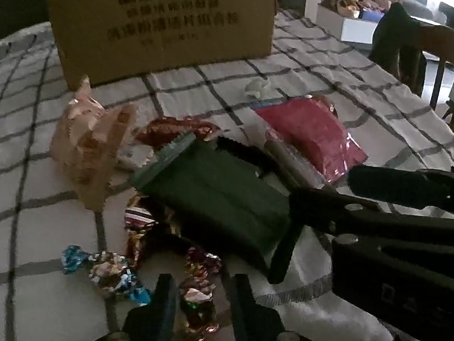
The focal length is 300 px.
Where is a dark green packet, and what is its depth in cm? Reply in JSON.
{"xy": [226, 210], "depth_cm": 14.9}
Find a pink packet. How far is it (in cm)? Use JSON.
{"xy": [305, 123], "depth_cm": 19.3}
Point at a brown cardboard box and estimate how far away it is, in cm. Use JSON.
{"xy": [160, 1], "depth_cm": 23.4}
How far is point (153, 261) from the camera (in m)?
0.152
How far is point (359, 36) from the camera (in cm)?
182.2
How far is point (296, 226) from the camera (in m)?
0.155
